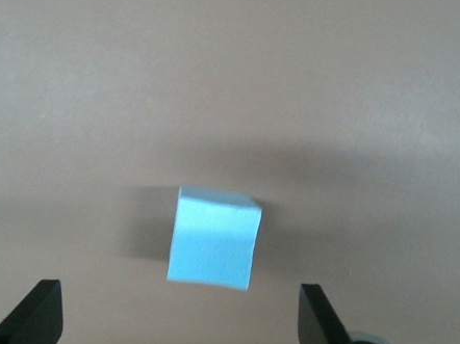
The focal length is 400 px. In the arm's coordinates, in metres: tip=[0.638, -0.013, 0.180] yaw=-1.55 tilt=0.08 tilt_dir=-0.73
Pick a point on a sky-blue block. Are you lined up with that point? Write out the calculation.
Sky-blue block: at (214, 237)
Where the gripper would land: (183, 239)
Error right in the picture ≈ 0.022 m
Error up in the picture ≈ 0.001 m
Picture right, in the arm's axes = (cos(yaw), sin(yaw)) = (cos(-1.55), sin(-1.55)) = (0.021, -1.000)
Picture up, in the arm's axes = (-sin(yaw), cos(yaw)) = (1.000, 0.021)
Move = error right × picture right + error up × picture up = 0.022 × (0.021, -1.000) + 0.001 × (1.000, 0.021) = (0.001, -0.022) m
New position = tip + move = (0.638, -0.013) + (0.001, -0.022) = (0.639, -0.035) m
Distance to move = √(0.001² + (-0.022)²) = 0.022 m
Lined up (within 0.02 m)? 0.022 ≥ 0.02, so no
